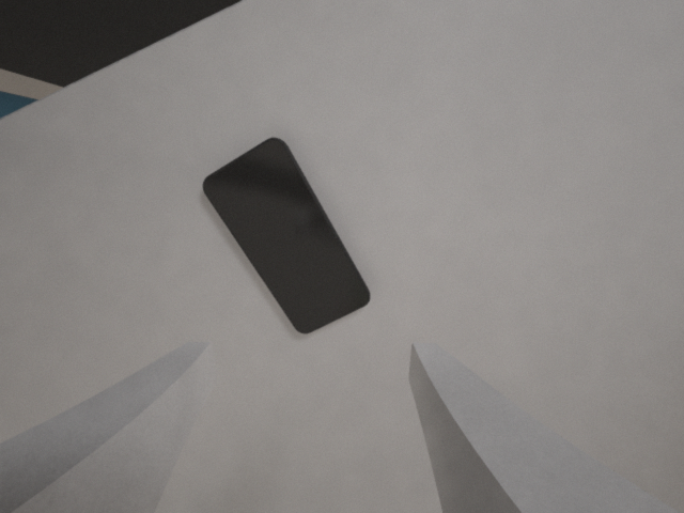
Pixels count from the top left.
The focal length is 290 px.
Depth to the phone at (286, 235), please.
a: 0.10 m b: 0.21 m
b

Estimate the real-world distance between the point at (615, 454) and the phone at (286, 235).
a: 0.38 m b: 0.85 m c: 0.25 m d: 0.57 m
a

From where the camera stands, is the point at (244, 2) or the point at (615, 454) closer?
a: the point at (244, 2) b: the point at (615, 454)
a

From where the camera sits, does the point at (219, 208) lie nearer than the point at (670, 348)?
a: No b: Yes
b

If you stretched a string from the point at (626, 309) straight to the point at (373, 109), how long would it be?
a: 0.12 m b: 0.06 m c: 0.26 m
c

